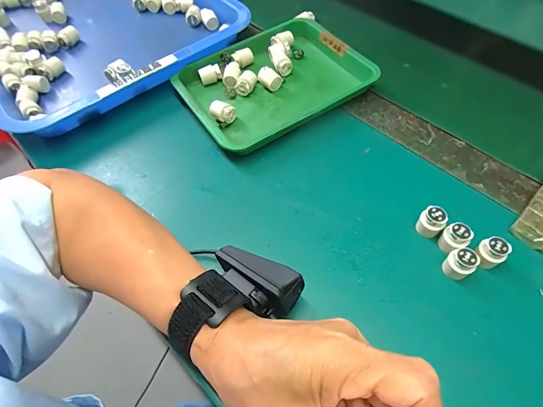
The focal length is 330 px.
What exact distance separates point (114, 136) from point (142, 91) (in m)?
0.07

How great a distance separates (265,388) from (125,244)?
138 millimetres

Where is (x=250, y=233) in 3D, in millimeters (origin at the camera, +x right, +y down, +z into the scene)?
(-20, 29, 321)

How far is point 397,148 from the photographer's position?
367mm

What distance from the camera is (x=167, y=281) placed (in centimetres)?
21.9

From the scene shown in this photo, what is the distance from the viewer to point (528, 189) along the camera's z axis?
0.33 metres

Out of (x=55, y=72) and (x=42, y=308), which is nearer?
(x=42, y=308)

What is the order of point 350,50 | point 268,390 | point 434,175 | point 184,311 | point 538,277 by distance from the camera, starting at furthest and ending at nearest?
point 350,50 → point 434,175 → point 538,277 → point 184,311 → point 268,390

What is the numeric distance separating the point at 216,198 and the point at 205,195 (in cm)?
1.3

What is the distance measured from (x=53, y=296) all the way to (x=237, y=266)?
0.12 meters

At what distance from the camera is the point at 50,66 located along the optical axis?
0.44m

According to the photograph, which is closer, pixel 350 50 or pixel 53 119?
pixel 53 119

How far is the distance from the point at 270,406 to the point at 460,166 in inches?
12.08

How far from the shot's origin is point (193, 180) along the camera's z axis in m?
0.35

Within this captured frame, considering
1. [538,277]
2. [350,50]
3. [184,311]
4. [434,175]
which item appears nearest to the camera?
[184,311]

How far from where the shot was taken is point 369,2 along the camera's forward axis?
0.59 m

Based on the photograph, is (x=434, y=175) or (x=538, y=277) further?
(x=434, y=175)

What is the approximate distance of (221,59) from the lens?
44.3 cm

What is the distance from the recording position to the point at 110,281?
0.747ft

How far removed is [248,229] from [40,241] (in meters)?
0.17

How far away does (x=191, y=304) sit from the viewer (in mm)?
204

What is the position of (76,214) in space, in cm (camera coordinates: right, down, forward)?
(-14.3, 0.8, 24.4)

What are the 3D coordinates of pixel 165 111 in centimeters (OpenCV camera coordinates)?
(-13.3, -11.5, 42.0)
